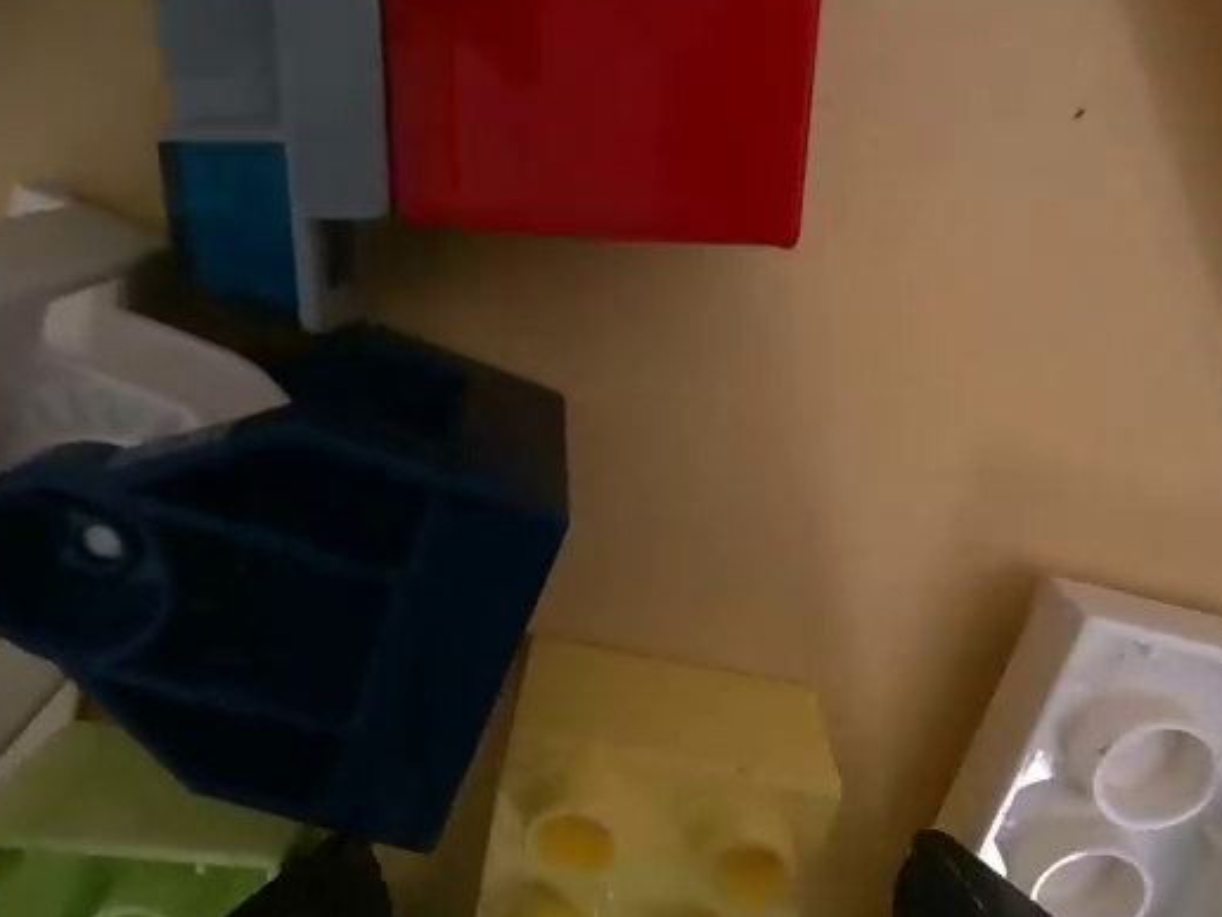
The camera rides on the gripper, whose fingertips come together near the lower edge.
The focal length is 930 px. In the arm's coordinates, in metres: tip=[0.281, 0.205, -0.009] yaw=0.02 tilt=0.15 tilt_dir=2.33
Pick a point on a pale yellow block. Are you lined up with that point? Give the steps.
Pale yellow block: pixel (650, 851)
Spot straight below the gripper: (638, 885)
Offset right in the image ≈ 0.001 m
Offset up in the image ≈ 0.007 m
Image right, in the arm's axes = (cos(yaw), sin(yaw)) = (cos(0.02), sin(0.02)) = (1.000, 0.020)
Image up, in the arm's axes = (-sin(yaw), cos(yaw)) = (-0.020, 1.000)
Move = offset right × image right + offset up × image up = 0.001 × (1.000, 0.020) + 0.007 × (-0.020, 1.000) = (0.001, 0.007) m
Target = tip + move = (0.281, 0.205) + (0.001, 0.007) = (0.282, 0.212) m
Distance to move = √(0.001² + 0.007²) = 0.007 m
Lined up (within 0.02 m)? 0.007 < 0.02, so yes
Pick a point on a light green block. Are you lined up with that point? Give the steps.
Light green block: pixel (119, 882)
Spot straight below the gripper: (638, 885)
Offset right in the image ≈ -0.048 m
Offset up in the image ≈ 0.007 m
Image right, in the arm's axes = (cos(yaw), sin(yaw)) = (cos(0.02), sin(0.02)) = (1.000, 0.020)
Image up, in the arm's axes = (-sin(yaw), cos(yaw)) = (-0.020, 1.000)
Move = offset right × image right + offset up × image up = -0.048 × (1.000, 0.020) + 0.007 × (-0.020, 1.000) = (-0.048, 0.006) m
Target = tip + move = (0.281, 0.205) + (-0.048, 0.006) = (0.233, 0.211) m
Distance to move = √((-0.048)² + 0.006²) = 0.048 m
Lined up (within 0.02 m)? 0.048 ≥ 0.02, so no
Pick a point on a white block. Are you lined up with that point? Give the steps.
White block: pixel (1111, 802)
Spot straight below the gripper: (638, 885)
Offset right in the image ≈ 0.050 m
Offset up in the image ≈ 0.005 m
Image right, in the arm's axes = (cos(yaw), sin(yaw)) = (cos(0.02), sin(0.02)) = (1.000, 0.020)
Image up, in the arm's axes = (-sin(yaw), cos(yaw)) = (-0.020, 1.000)
Move = offset right × image right + offset up × image up = 0.050 × (1.000, 0.020) + 0.005 × (-0.020, 1.000) = (0.050, 0.006) m
Target = tip + move = (0.281, 0.205) + (0.050, 0.006) = (0.331, 0.211) m
Distance to move = √(0.050² + 0.006²) = 0.050 m
Lined up (within 0.02 m)? 0.050 ≥ 0.02, so no
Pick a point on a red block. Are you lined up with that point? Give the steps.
Red block: pixel (602, 93)
Spot straight below the gripper: (638, 885)
Offset right in the image ≈ -0.001 m
Offset up in the image ≈ 0.073 m
Image right, in the arm's axes = (cos(yaw), sin(yaw)) = (cos(0.02), sin(0.02)) = (1.000, 0.020)
Image up, in the arm's axes = (-sin(yaw), cos(yaw)) = (-0.020, 1.000)
Move = offset right × image right + offset up × image up = -0.001 × (1.000, 0.020) + 0.073 × (-0.020, 1.000) = (-0.002, 0.073) m
Target = tip + move = (0.281, 0.205) + (-0.002, 0.073) = (0.279, 0.278) m
Distance to move = √((-0.002)² + 0.073²) = 0.073 m
Lined up (within 0.02 m)? 0.073 ≥ 0.02, so no
